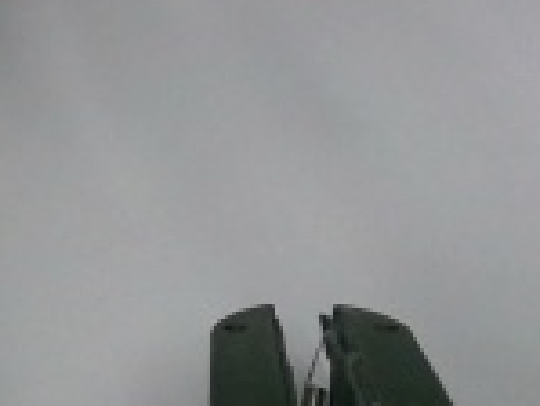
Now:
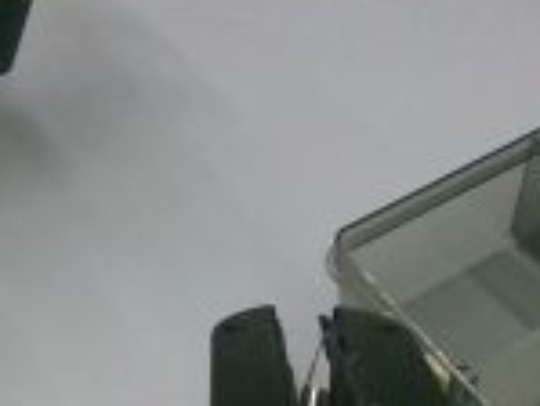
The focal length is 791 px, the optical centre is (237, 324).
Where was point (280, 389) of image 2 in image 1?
on the gripper
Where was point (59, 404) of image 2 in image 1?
[399, 179]
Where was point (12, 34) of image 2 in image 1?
out of view
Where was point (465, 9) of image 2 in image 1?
out of view
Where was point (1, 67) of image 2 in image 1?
out of view
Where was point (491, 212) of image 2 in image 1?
out of view
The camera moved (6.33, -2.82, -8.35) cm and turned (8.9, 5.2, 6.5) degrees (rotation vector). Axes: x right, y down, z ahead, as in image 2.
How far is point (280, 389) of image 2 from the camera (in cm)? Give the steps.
In image 1: it moves with the camera, so can't triangulate
Estimated depth: about 8.5 cm
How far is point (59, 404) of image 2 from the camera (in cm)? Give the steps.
In image 1: (399, 179)
Lens distortion: small
With the camera's turn undone = (399, 179) rotated by (-8.9, -5.2, -6.5) degrees = (313, 292)
Disparity in x = 313 - 59 = 254 px
Pixels from centre = 313 - 237 = 76 px
Depth = (focal length * move right - pixels from centre * move ahead) / disparity = (791 * 6.33 - 76 * (-8.35)) / 254 = (5007.03 - (-634.6)) / 254 = 5641.63 / 254 = 22.2 cm
